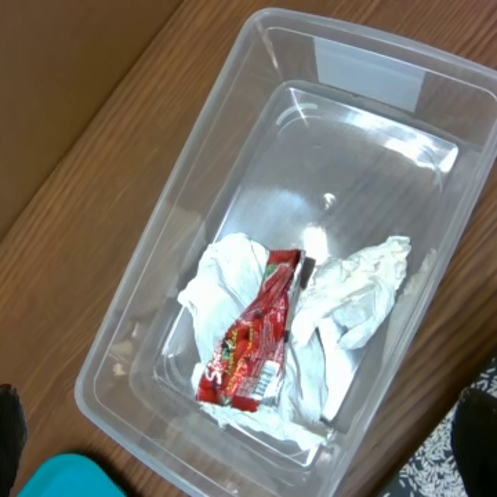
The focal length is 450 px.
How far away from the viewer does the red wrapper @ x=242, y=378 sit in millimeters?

342

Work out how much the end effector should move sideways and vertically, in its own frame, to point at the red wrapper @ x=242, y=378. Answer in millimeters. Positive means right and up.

(3, -162)

